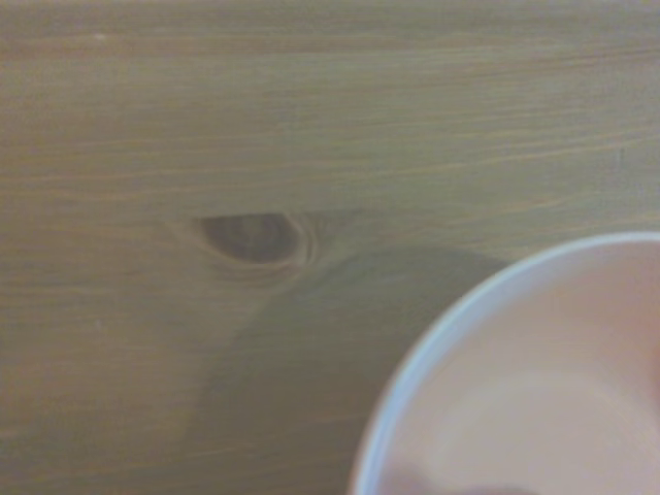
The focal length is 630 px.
[request] camera to the point at x=584, y=100 distance pls
Measure in inches.
[reply] 7.7 inches.
[request] For the log: distance between the dark knot at x=254, y=235 and the point at x=341, y=237 (inches)?
[reply] 1.0 inches.
[request] What depth does the camera see the point at x=175, y=275 at (inches)?
[reply] 6.7 inches.
